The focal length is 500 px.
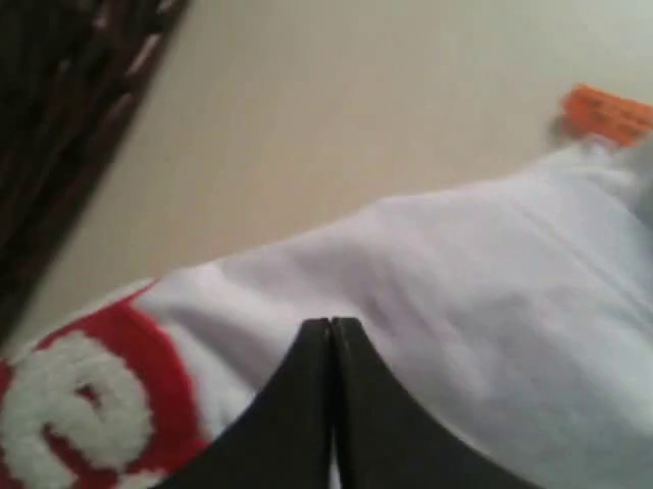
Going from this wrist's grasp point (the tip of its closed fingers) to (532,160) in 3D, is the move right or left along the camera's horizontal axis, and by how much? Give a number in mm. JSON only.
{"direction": "right", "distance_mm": 73}

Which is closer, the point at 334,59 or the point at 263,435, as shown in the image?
the point at 263,435

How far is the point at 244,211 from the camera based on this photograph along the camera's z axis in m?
0.195

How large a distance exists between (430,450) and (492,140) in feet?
0.471

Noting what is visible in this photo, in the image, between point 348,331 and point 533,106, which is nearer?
point 348,331

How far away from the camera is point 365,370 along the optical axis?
0.293 feet

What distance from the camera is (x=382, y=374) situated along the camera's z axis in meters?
0.088

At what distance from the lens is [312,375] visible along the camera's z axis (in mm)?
88

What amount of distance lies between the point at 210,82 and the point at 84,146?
0.058 metres

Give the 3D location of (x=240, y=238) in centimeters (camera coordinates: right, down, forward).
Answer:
(-3.2, 0.7, 19.1)

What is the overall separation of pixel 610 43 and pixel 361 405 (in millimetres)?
179

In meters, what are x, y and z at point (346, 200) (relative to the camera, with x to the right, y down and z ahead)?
(0.008, -0.008, 0.188)

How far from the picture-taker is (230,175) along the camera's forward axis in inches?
7.95

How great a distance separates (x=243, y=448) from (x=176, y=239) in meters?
0.140

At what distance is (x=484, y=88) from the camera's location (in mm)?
194

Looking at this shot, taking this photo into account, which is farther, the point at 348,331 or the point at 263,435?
the point at 348,331

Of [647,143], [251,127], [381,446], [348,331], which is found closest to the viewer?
[381,446]

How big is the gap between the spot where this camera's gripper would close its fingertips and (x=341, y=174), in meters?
0.088

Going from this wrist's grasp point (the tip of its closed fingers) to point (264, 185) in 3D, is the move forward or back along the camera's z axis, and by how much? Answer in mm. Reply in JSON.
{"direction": "forward", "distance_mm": 78}

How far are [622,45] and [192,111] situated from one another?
17.1cm

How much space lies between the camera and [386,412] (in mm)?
76

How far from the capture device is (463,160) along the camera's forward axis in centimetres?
18.5

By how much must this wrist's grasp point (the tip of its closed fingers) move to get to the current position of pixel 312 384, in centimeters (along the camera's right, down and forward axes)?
(-0.4, -0.4, -3.4)

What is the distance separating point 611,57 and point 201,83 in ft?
0.536

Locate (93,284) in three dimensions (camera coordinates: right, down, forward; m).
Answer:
(-0.090, 0.025, 0.197)

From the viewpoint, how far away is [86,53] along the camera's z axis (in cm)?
18.9

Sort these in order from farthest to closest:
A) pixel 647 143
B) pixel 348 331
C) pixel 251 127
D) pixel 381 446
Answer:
1. pixel 251 127
2. pixel 647 143
3. pixel 348 331
4. pixel 381 446
